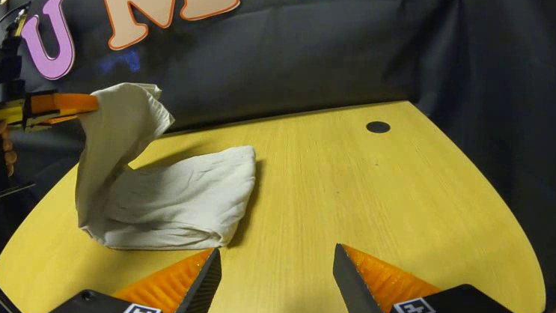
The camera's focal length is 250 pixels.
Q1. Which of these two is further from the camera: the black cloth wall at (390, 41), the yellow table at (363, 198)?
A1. black cloth wall

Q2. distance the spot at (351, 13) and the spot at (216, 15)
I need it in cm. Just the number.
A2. 32.5

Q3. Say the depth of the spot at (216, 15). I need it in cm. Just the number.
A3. 47.1

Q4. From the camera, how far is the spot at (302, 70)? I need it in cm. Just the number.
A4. 55.2

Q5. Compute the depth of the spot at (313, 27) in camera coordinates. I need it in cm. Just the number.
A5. 48.9

